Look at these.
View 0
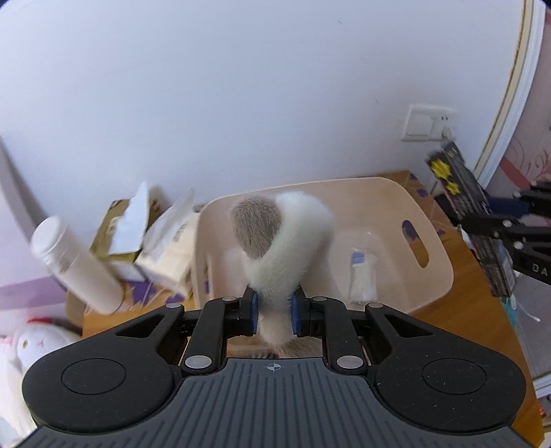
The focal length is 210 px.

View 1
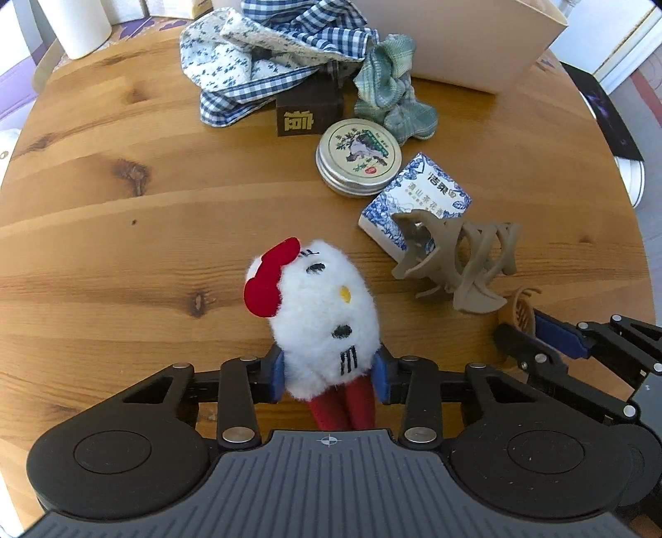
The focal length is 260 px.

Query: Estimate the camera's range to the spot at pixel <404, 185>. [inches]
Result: 6.0
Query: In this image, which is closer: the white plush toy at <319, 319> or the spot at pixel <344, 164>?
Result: white plush toy at <319, 319>
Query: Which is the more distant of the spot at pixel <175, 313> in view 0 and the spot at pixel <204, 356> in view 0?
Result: spot at pixel <175, 313> in view 0
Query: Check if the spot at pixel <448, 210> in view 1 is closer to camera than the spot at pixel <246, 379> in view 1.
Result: nope
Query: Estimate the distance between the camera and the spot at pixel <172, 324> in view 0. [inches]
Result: 2.8
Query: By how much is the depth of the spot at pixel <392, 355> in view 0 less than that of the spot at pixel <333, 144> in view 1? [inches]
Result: 4.0
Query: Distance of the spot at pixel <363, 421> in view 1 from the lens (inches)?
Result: 4.4
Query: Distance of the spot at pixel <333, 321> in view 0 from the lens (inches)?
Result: 2.9
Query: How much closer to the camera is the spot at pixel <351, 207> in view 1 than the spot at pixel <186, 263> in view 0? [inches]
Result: 4.0
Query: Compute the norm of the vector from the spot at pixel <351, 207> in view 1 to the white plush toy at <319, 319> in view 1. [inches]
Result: 3.5
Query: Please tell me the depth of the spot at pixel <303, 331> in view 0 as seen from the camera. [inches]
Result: 3.4
